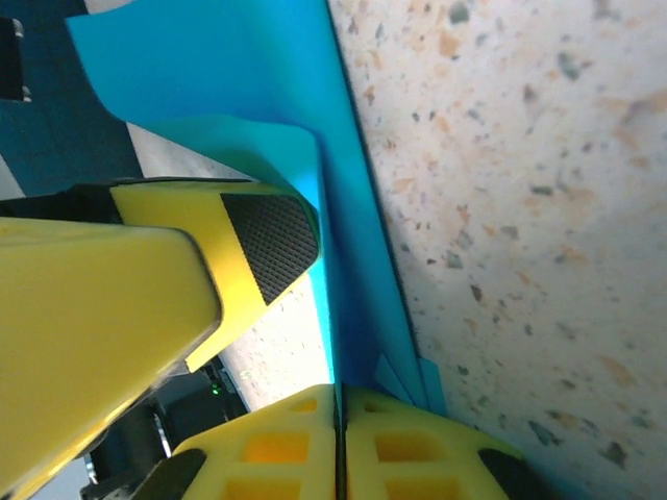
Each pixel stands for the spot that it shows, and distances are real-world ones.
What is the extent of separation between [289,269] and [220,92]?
1.83 inches

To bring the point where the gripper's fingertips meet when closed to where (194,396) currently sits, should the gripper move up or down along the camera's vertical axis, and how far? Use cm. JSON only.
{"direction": "down", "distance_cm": 11.7}

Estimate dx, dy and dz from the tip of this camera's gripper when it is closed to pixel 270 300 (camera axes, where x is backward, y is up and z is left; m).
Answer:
(-0.009, 0.023, 0.017)

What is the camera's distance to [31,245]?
1.94 inches

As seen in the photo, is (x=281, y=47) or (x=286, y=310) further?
(x=286, y=310)

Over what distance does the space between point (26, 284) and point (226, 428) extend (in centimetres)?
3.8

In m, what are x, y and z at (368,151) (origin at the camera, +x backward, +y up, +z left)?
(-0.070, 0.018, -0.006)

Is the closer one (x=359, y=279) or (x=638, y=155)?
(x=638, y=155)

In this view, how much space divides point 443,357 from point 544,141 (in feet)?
0.137

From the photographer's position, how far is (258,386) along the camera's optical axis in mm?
279

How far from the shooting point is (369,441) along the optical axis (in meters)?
0.065

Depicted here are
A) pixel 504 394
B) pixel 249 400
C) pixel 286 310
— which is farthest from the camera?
pixel 249 400

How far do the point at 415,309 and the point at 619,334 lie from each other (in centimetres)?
3.6

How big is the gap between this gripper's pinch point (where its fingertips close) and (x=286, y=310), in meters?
0.063

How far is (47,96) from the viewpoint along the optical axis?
54.1 cm

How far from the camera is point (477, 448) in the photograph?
0.061 meters

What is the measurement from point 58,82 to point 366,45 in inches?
25.21

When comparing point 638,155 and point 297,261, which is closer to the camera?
point 638,155

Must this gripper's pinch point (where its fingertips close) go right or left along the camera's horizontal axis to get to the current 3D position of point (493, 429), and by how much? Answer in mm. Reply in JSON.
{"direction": "right", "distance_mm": 24}

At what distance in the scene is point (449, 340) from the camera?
0.222ft

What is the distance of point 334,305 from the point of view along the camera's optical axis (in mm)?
87

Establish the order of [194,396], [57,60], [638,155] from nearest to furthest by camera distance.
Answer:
[638,155], [194,396], [57,60]

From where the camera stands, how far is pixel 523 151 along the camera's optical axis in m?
0.044

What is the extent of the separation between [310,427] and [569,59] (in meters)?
0.062

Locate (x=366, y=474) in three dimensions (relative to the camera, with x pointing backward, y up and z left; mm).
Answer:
(-55, -30, -4)

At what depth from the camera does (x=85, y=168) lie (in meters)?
0.586

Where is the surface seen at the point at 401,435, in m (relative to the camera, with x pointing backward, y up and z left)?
(-0.069, -0.031, -0.011)
